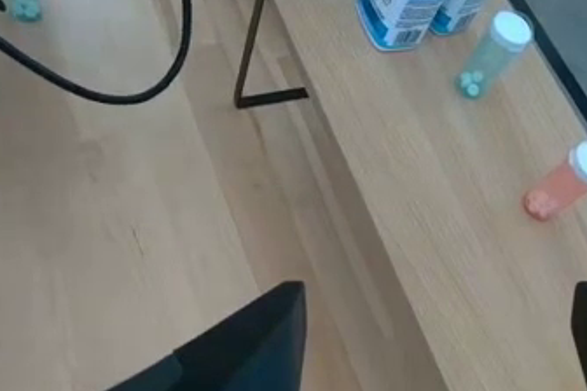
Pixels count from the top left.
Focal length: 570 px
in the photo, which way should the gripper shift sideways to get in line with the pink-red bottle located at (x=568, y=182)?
Right
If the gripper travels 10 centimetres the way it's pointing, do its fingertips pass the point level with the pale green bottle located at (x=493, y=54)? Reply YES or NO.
NO
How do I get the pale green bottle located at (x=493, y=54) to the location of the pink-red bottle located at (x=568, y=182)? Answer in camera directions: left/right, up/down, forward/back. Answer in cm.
Right by 3.9 centimetres, down by 8.4 centimetres, back by 2.6 centimetres
